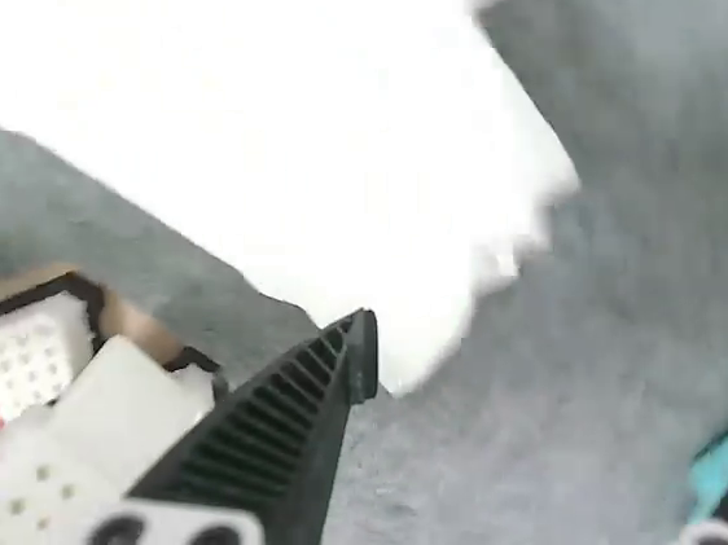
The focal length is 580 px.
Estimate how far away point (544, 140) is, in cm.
18.8
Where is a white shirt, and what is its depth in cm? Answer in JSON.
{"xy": [279, 92], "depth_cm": 18.6}
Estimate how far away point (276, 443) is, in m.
0.091
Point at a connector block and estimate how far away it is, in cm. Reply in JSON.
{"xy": [71, 401], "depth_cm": 19.6}
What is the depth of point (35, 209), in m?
0.210
